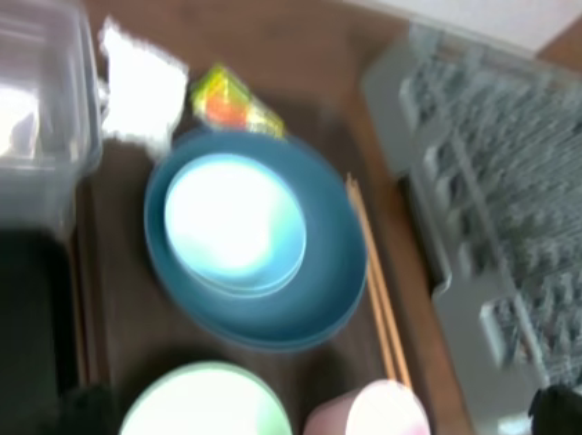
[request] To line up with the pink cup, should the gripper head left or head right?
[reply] Right.
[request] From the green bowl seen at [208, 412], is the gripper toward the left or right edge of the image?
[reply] Right.
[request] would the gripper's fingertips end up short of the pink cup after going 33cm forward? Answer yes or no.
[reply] No.
